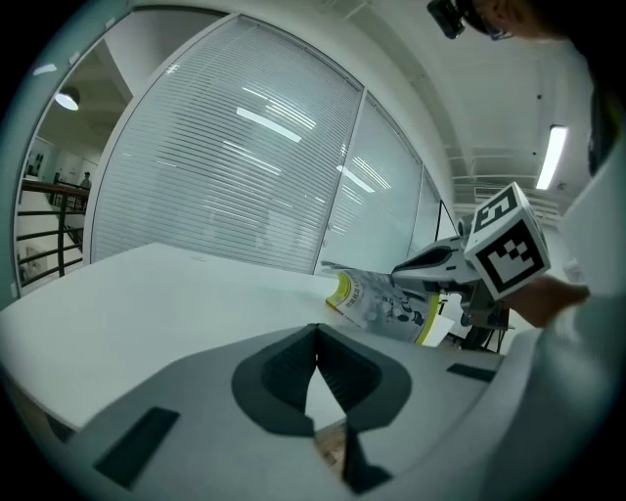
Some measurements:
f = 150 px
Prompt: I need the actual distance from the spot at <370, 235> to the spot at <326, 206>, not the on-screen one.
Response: Roughly 41.8 cm.

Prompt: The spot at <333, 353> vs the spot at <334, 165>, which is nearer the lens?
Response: The spot at <333, 353>.

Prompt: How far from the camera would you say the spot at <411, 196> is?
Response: Roughly 126.1 cm.

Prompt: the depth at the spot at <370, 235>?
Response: Roughly 100.0 cm.

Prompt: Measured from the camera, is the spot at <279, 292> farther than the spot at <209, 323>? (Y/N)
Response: Y.

